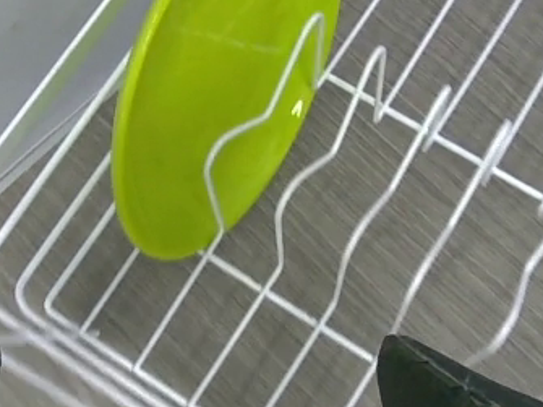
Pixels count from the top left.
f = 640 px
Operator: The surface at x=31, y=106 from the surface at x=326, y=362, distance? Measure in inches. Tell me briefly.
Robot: It's about 7.6 inches.
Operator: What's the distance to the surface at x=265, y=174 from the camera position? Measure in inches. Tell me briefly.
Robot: Maybe 12.5 inches.
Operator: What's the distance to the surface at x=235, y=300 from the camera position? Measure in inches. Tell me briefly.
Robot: I'd say 12.1 inches.
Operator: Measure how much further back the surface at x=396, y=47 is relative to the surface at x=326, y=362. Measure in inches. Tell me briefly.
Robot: Depth difference is 2.0 inches.
